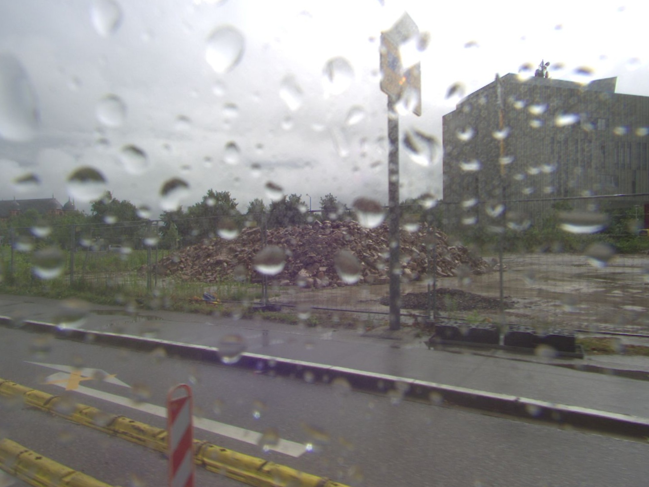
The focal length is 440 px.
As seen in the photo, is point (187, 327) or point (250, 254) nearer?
point (187, 327)

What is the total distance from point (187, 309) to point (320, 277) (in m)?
6.08

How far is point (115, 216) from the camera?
69510mm

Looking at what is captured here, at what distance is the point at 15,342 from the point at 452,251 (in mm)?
17382

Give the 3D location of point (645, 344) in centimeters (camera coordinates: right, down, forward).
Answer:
(452, 137, 639)

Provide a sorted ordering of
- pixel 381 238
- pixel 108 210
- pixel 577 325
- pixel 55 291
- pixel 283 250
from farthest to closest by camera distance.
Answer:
1. pixel 108 210
2. pixel 381 238
3. pixel 283 250
4. pixel 55 291
5. pixel 577 325

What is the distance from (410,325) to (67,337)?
6.22 meters

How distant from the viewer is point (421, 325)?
24.0 ft

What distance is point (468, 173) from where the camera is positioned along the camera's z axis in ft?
247

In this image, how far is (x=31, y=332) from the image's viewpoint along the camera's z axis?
8.40 m

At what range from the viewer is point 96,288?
1193cm

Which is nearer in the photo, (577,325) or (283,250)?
(577,325)

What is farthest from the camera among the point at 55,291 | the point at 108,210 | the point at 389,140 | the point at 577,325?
the point at 108,210

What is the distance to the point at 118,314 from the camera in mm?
10845

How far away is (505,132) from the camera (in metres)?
6.29

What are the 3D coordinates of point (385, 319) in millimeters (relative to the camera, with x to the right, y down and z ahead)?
(1134, 1376, 8335)

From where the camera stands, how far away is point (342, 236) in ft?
55.2

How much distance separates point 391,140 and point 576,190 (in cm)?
7310

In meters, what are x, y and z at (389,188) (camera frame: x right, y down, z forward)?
(1.01, -0.84, 6.94)

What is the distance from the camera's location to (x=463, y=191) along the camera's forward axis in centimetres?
7704

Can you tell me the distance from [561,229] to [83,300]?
50685 millimetres

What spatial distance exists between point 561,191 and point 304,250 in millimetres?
64274

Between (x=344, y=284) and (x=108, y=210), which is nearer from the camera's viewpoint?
(x=344, y=284)
